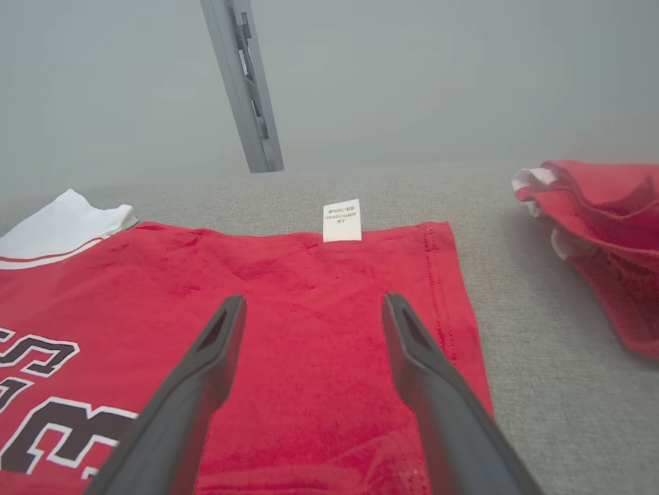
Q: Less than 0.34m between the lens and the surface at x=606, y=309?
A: Yes.
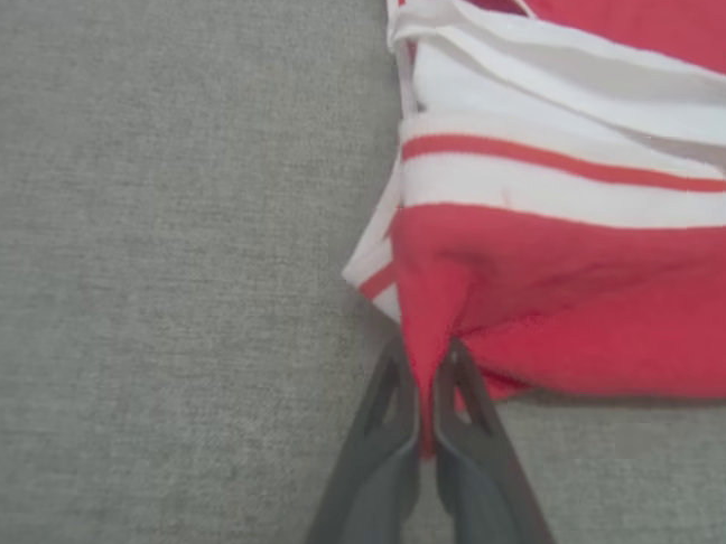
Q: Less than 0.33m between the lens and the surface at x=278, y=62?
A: Yes.
